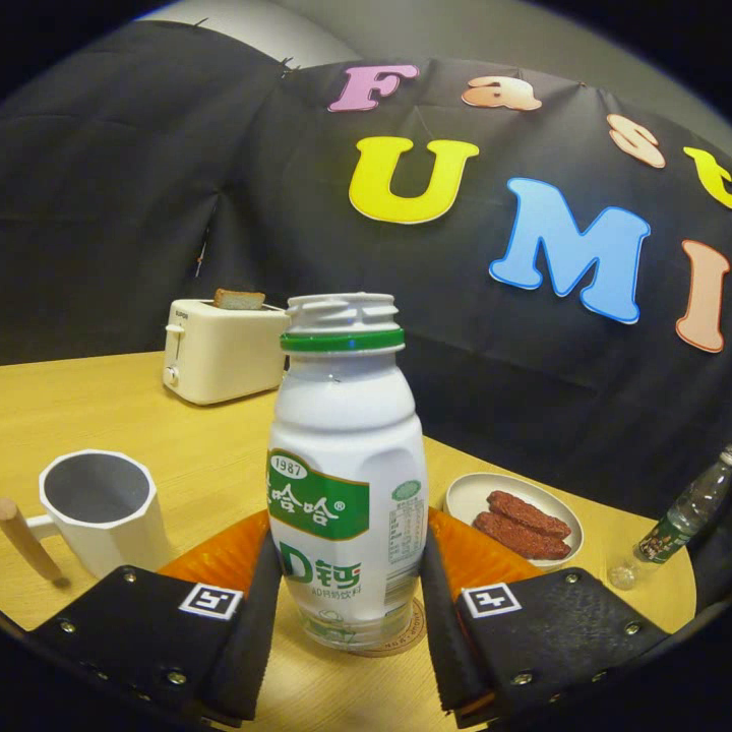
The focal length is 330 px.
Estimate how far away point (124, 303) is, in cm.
89.0
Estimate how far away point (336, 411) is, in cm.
8.8
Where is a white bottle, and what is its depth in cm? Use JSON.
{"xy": [348, 427], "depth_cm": 8.7}
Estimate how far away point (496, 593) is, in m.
0.064
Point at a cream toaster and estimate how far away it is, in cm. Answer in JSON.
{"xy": [221, 351], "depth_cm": 53.9}
